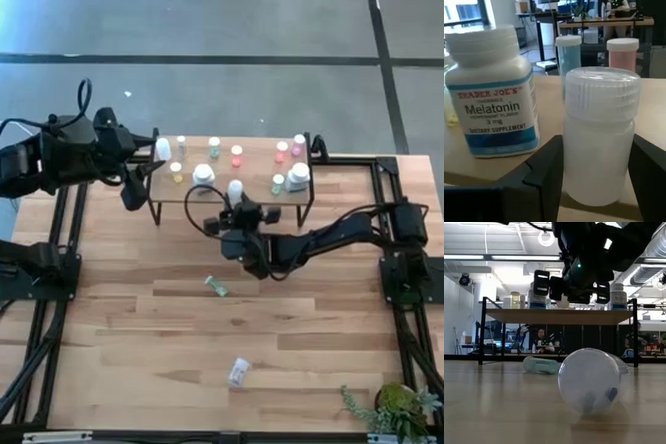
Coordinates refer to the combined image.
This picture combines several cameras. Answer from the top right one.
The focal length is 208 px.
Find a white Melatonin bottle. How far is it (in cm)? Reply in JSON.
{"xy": [493, 94], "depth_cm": 12.1}
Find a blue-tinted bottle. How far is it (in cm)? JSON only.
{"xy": [569, 53], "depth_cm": 21.1}
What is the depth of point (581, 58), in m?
2.815
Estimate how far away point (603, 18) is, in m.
2.843
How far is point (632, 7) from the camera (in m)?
2.964
